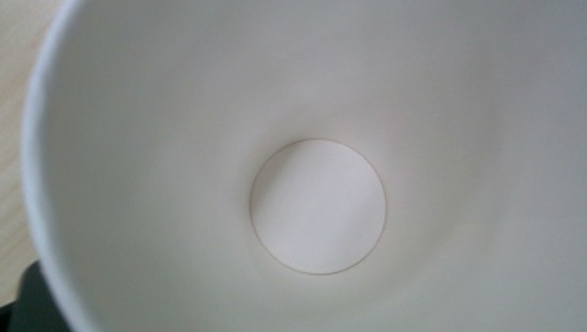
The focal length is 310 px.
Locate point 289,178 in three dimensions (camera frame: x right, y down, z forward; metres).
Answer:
(-0.001, 0.005, 0.128)

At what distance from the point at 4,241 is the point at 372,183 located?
16.9cm

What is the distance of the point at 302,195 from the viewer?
0.126 m

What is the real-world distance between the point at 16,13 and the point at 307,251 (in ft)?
0.689

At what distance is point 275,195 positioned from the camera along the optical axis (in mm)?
126

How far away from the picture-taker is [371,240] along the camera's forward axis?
12.1 cm

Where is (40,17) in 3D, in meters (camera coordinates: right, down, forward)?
(-0.144, -0.085, 0.175)

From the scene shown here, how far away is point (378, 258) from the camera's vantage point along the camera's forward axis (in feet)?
0.317

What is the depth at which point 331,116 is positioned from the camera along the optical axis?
0.110 meters

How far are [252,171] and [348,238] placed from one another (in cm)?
4.5

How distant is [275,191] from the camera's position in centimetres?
12.6

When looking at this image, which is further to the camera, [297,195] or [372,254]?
[297,195]

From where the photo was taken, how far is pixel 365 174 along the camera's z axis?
0.425 ft

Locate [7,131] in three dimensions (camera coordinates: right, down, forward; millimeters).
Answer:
(-145, -17, 156)

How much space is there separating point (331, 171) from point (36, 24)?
0.611 ft

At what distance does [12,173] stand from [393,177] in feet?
0.586

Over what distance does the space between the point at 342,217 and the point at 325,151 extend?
29 mm

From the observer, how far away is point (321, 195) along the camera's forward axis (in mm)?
127

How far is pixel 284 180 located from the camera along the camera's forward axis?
128 millimetres
